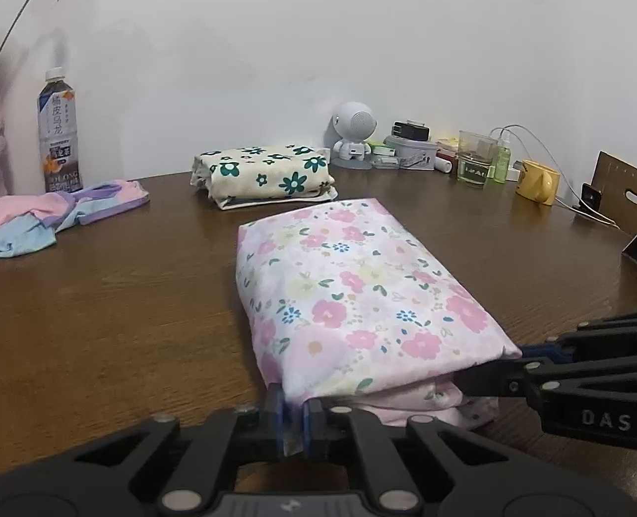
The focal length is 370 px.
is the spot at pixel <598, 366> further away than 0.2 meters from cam nope
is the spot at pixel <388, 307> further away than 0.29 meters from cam nope
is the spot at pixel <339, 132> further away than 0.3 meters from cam yep
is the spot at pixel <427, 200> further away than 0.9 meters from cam nope
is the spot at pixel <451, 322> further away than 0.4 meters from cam nope
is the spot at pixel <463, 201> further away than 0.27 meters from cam yep
